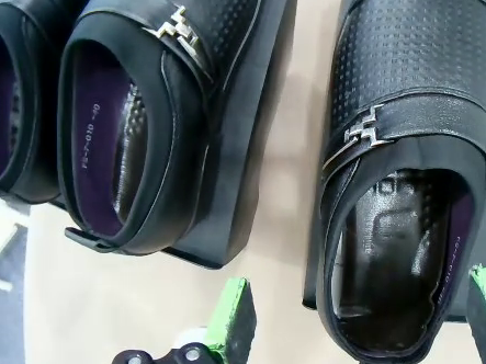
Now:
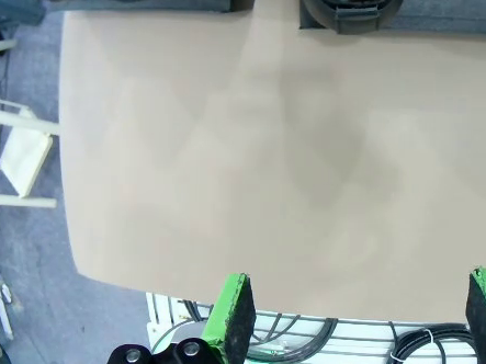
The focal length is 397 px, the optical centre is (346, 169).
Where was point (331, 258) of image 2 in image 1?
out of view
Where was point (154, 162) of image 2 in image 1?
out of view
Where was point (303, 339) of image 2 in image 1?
out of view
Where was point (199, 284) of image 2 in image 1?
out of view
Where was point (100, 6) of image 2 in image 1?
hidden
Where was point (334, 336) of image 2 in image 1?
out of view
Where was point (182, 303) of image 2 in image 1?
out of view
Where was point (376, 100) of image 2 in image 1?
hidden
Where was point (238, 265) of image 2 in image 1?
out of view
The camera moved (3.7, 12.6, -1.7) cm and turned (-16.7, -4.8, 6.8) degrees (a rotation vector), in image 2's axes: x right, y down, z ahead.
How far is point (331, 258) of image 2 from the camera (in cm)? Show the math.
In image 1: out of view, so can't triangulate
Estimated depth ≈ 39.4 cm
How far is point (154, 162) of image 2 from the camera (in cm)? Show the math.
In image 1: out of view, so can't triangulate
Estimated depth ≈ 38.5 cm
